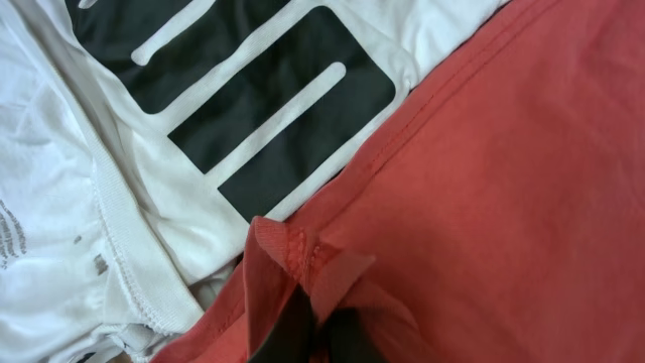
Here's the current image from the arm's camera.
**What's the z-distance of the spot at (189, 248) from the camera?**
The depth is 5.0 in.

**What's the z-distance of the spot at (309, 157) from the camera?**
The depth is 5.3 in.

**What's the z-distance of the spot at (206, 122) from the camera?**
The depth is 5.1 in.

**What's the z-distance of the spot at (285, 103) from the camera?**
The depth is 5.3 in.

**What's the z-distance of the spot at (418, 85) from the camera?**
The depth is 5.7 in.

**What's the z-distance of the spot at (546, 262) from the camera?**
The depth is 5.8 in.

